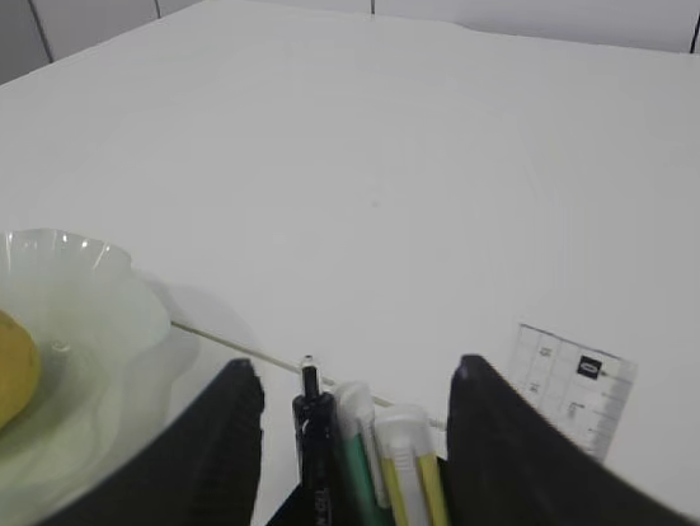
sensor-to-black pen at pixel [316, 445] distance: 16.9 cm
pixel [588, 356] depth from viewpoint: 15.3 cm
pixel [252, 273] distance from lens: 42.4 cm
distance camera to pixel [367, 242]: 44.5 cm
